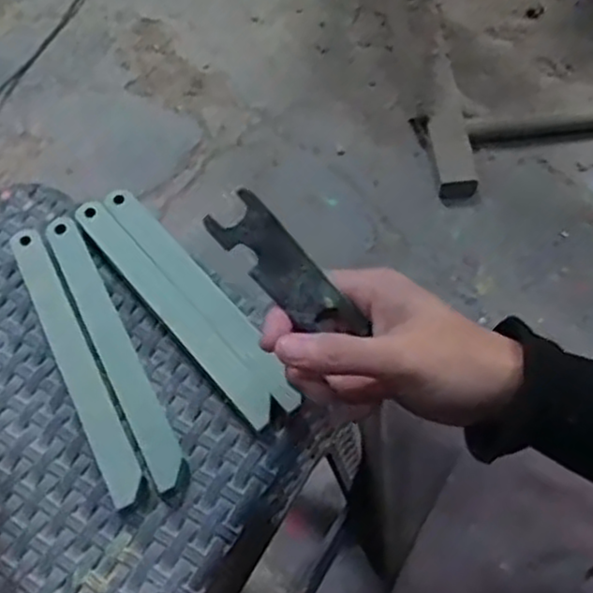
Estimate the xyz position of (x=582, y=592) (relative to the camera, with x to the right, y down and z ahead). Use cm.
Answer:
(20.2, 20.9, 51.5)

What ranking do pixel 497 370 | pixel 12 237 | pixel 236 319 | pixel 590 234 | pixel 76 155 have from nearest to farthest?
1. pixel 497 370
2. pixel 236 319
3. pixel 12 237
4. pixel 590 234
5. pixel 76 155

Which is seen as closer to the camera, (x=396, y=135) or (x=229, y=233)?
(x=229, y=233)

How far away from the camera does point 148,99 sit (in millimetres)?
1221

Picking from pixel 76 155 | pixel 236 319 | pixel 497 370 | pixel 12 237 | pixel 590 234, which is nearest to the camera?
pixel 497 370

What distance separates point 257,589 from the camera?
33.73 inches

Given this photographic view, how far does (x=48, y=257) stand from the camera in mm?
489

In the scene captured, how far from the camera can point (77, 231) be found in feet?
1.638

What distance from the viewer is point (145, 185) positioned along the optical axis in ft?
3.805

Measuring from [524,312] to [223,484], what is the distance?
0.686 metres

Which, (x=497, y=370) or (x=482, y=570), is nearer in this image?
(x=497, y=370)

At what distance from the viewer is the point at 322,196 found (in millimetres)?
1128

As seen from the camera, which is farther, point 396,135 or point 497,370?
point 396,135

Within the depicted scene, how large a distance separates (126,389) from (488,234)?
75.3cm

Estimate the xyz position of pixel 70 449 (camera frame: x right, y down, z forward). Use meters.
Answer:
(-0.135, 0.092, 0.446)

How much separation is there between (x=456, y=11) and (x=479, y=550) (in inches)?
39.03

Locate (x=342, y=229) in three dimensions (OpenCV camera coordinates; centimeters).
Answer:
(6.8, -9.8, 109.3)

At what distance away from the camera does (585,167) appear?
113.5 centimetres

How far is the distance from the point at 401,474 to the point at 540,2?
3.270ft

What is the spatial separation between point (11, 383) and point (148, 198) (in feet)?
2.349

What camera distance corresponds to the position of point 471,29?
1245 mm

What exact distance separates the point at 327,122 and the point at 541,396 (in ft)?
2.946

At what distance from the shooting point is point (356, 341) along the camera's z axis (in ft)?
1.144
